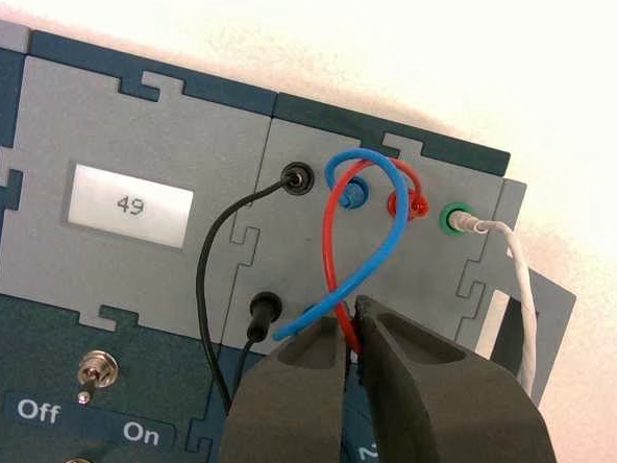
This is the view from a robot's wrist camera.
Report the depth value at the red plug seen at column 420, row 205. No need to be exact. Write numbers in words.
one hundred seventy-seven millimetres
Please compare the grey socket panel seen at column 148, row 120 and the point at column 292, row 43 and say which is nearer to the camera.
the grey socket panel seen at column 148, row 120
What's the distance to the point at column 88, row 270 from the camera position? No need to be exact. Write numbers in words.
one hundred ninety-one millimetres
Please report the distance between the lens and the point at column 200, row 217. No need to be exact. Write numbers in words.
one hundred eighty-seven millimetres
